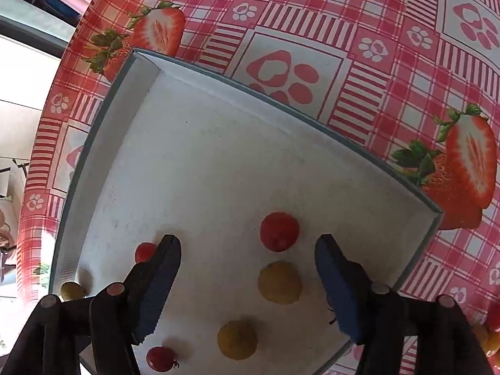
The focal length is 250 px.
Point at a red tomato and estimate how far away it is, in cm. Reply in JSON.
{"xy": [278, 229], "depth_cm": 13.2}
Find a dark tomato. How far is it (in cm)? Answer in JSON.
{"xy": [162, 359], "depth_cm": 14.2}
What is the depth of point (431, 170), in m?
0.118
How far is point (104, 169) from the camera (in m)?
0.176
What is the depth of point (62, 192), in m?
0.185
